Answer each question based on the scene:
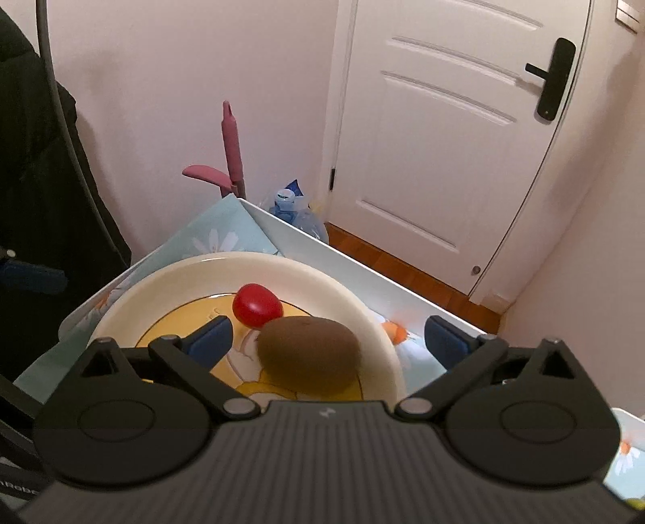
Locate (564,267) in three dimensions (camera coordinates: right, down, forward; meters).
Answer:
(0.752, 0.063, 0.725)

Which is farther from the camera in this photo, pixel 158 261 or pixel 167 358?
pixel 158 261

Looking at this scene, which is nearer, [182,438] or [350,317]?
[182,438]

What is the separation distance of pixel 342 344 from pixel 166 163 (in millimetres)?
691

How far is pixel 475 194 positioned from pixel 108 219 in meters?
1.104

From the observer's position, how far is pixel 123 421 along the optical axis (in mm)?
43

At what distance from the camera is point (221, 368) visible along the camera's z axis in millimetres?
183

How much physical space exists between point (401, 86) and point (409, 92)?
1.42 inches

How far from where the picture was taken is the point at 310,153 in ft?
3.938

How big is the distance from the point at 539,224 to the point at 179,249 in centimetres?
110.0

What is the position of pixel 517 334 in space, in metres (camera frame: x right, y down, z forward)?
(0.690, 0.312, 0.891)

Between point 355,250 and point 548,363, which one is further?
point 355,250

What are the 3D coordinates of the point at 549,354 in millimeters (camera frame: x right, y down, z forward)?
(68, 33, 69)

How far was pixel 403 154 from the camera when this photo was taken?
3.516 ft

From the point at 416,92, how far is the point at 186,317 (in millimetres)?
1004

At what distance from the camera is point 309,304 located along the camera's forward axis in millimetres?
216

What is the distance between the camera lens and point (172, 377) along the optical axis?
7.0 centimetres

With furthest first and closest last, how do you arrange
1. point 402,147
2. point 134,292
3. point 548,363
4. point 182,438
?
1. point 402,147
2. point 134,292
3. point 548,363
4. point 182,438

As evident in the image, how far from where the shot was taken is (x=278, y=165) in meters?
1.076

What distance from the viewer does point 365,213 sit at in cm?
134.2

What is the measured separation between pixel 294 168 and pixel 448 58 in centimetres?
71.7

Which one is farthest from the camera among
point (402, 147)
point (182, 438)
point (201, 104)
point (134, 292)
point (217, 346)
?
point (402, 147)

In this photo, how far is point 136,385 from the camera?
0.055 meters
